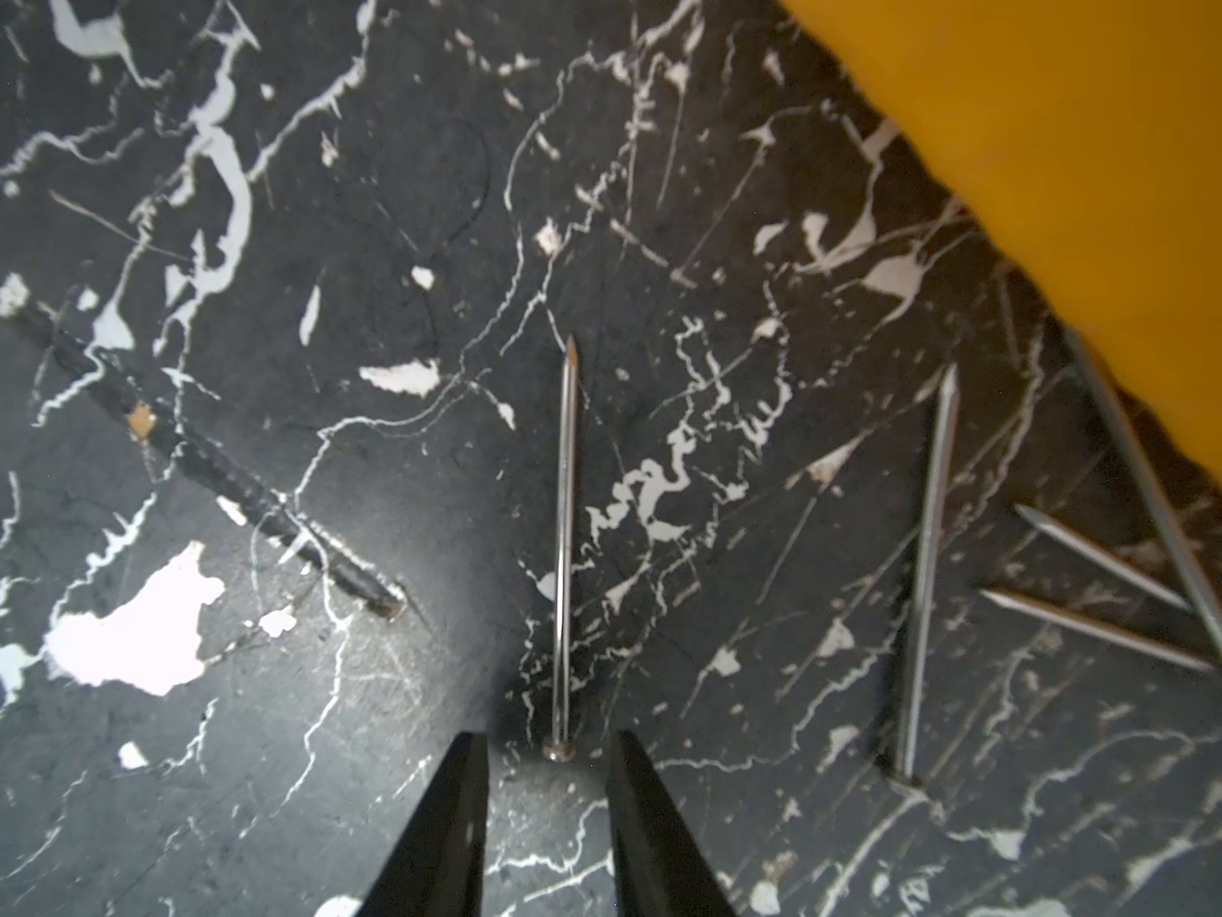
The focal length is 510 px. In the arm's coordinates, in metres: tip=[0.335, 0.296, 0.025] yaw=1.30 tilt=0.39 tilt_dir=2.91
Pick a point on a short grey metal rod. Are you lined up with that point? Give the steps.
Short grey metal rod: pixel (1003, 597)
Where the gripper would land: (551, 727)
Gap right in the picture: about 0.086 m
Gap up in the picture: about 0.028 m
Picture right, in the arm's axes = (cos(yaw), sin(yaw)) = (cos(1.30), sin(1.30)) = (0.267, 0.964)
Picture up, in the arm's axes = (-sin(yaw), cos(yaw)) = (-0.964, 0.267)
Move = gap right * picture right + gap up * picture up = 0.086 * (0.267, 0.964) + 0.028 * (-0.964, 0.267) = (-0.004, 0.090) m
Target = tip + move = (0.335, 0.296) + (-0.004, 0.090) = (0.331, 0.386) m
Distance to move = sqrt((-0.004)^2 + 0.090^2) = 0.090 m
Lined up (within 0.02 m)? 0.090 >= 0.02, so no
